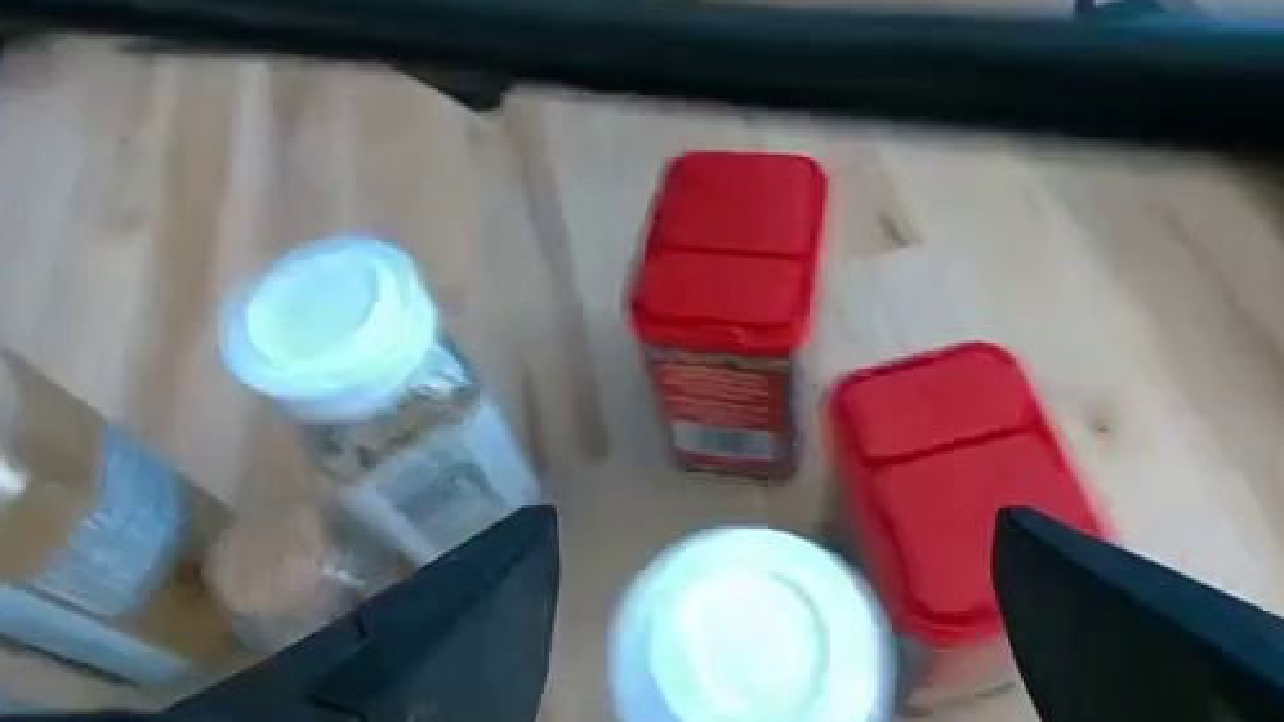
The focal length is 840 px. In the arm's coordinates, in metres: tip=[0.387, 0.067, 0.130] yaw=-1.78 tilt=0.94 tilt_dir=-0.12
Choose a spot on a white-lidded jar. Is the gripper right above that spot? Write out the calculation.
White-lidded jar: pixel (749, 640)
Going straight down, the gripper lands at: (790, 625)
Gap right in the picture ~ -0.007 m
Gap up in the picture ~ -0.002 m
Picture right, in the arm's axes = (cos(yaw), sin(yaw)) = (cos(-1.78), sin(-1.78)) = (-0.208, -0.978)
Picture up, in the arm's axes = (-sin(yaw), cos(yaw)) = (0.978, -0.208)
Move = gap right * picture right + gap up * picture up = -0.007 * (-0.208, -0.978) + (-0.002) * (0.978, -0.208) = (0.000, 0.007) m
New position = tip + move = (0.387, 0.067) + (0.000, 0.007) = (0.387, 0.074) m
Distance to move = sqrt(0.000**2 + 0.007**2) = 0.007 m
Lined up (within 0.02 m)? 0.007 < 0.02, so yes
